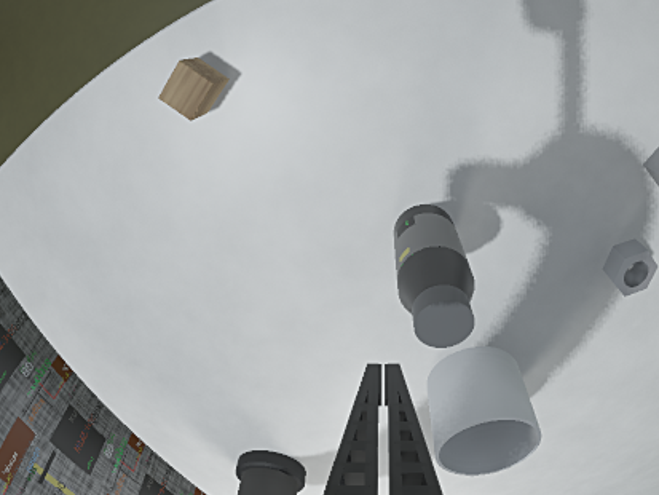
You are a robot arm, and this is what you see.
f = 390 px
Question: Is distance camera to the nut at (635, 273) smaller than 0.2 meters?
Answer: no

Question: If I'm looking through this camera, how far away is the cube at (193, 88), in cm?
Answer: 20.8 centimeters or so.

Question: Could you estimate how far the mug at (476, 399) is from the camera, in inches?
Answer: Approximately 10.4 inches.

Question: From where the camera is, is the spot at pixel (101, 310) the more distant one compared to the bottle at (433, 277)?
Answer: yes

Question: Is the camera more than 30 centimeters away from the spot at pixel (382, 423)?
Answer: yes

